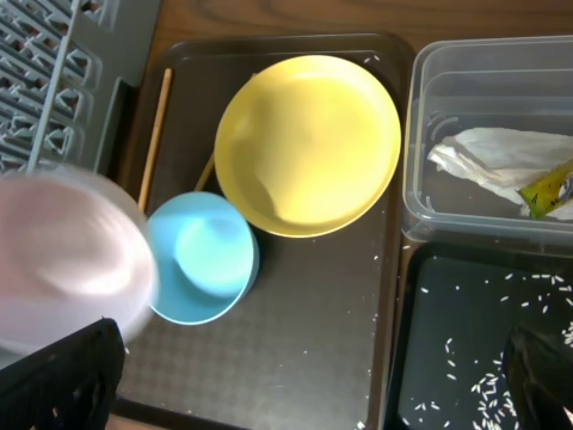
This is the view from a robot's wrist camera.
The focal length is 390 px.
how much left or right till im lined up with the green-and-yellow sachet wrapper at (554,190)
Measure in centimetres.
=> Roughly 19 cm to the right for the green-and-yellow sachet wrapper at (554,190).
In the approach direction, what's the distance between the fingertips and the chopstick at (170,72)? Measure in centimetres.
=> 40 cm forward.
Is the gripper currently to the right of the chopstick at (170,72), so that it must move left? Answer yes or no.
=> yes
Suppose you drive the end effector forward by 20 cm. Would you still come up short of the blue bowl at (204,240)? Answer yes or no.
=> yes
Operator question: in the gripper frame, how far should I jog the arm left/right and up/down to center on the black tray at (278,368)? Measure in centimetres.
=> The alignment correction needed for the black tray at (278,368) in the gripper frame is 3 cm to the left and 21 cm down.
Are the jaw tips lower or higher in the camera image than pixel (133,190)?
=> In the camera image, the jaw tips appear lower than pixel (133,190).
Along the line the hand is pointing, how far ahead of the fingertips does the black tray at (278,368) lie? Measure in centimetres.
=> 19 cm from the fingertips.
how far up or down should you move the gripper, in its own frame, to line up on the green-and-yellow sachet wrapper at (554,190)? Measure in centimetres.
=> For the arm to point straight at the green-and-yellow sachet wrapper at (554,190), its up/down shift in the end effector's frame is 4 cm down.
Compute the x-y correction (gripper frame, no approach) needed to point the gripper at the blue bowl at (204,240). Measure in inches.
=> The alignment correction needed for the blue bowl at (204,240) in the gripper's frame is 4 in to the left and 5 in down.
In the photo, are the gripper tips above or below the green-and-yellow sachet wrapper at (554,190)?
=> In the photo, the gripper tips are below the green-and-yellow sachet wrapper at (554,190).
